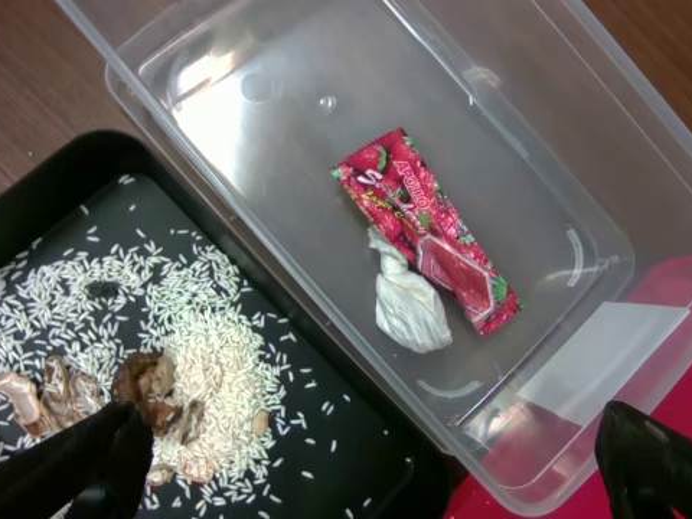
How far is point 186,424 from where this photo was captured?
259 millimetres

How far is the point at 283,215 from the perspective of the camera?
288 mm

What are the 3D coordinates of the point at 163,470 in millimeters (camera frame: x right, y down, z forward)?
(-99, 115, 259)

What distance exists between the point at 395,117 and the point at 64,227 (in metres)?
0.208

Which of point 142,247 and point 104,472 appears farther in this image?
point 142,247

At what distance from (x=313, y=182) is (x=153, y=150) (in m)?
0.093

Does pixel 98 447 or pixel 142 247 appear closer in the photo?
pixel 98 447

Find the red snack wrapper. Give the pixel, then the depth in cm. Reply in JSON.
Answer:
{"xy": [424, 232], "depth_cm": 27.3}

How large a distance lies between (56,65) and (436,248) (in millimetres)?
250

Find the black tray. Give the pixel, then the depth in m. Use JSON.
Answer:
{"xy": [346, 420], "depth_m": 0.276}

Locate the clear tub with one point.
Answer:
[662,189]

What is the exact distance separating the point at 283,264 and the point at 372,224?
0.315 feet

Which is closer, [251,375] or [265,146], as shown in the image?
[251,375]

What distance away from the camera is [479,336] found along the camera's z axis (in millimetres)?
290

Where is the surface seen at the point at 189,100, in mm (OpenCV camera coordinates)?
(-95, -97, 291)

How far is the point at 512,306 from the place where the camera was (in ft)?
0.908

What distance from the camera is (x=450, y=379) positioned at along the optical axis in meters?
0.284

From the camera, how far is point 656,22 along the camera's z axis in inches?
13.52

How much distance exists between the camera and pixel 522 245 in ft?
0.993

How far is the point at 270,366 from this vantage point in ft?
0.902
